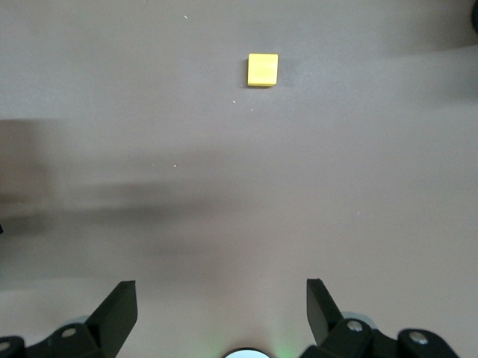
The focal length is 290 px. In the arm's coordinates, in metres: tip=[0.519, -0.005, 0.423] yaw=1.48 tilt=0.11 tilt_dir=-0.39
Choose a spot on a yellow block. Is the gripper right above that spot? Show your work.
Yellow block: pixel (263, 63)
Where the gripper would land: (240, 163)
Error right in the image: about 0.042 m
Error up in the image: about 0.180 m
Image right, in the arm's axes = (cos(yaw), sin(yaw)) = (cos(1.48), sin(1.48)) = (0.091, 0.996)
Image up, in the arm's axes = (-sin(yaw), cos(yaw)) = (-0.996, 0.091)
Move = error right * image right + error up * image up = 0.042 * (0.091, 0.996) + 0.180 * (-0.996, 0.091) = (-0.175, 0.058) m
Goal = tip + move = (0.519, -0.005) + (-0.175, 0.058) = (0.344, 0.053) m
Distance to move = sqrt((-0.175)^2 + 0.058^2) = 0.184 m
Lined up (within 0.02 m)? 0.184 >= 0.02, so no
